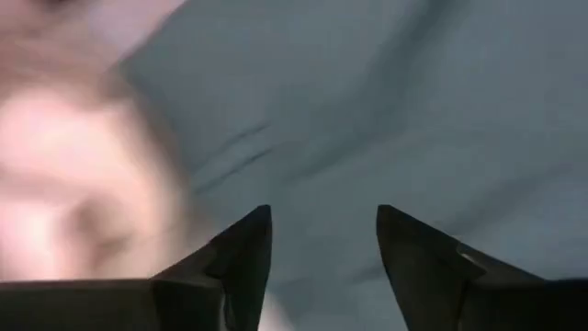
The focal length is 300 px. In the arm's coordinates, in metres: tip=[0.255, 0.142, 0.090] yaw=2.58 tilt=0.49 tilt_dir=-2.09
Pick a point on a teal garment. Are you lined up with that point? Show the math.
Teal garment: pixel (345, 106)
Spot straight below the gripper: (316, 216)
Gap right in the image ≈ 0.020 m
Gap up in the image ≈ 0.070 m
Image right, in the arm's axes = (cos(yaw), sin(yaw)) = (cos(2.58), sin(2.58)) = (-0.846, 0.533)
Image up, in the arm's axes = (-sin(yaw), cos(yaw)) = (-0.533, -0.846)
Move = gap right * image right + gap up * image up = 0.020 * (-0.846, 0.533) + 0.070 * (-0.533, -0.846) = (-0.054, -0.049) m
Goal = tip + move = (0.255, 0.142) + (-0.054, -0.049) = (0.201, 0.093) m
Length of the move = sqrt((-0.054)^2 + (-0.049)^2) = 0.073 m
Lined up (within 0.02 m)? 0.073 >= 0.02, so no
